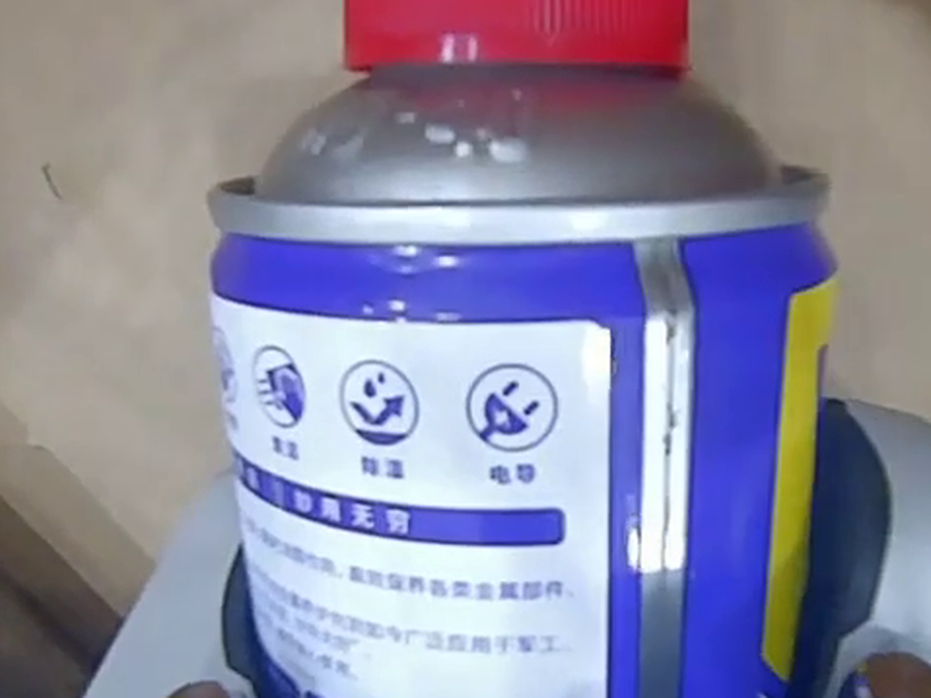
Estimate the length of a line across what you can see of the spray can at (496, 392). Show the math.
True size: about 4.9 cm
Opposite edges: (222, 392), (819, 392)
Size in pixels = 819 - 222 = 597 px
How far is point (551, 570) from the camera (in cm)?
7.2
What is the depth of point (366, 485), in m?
0.071
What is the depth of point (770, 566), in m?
0.080
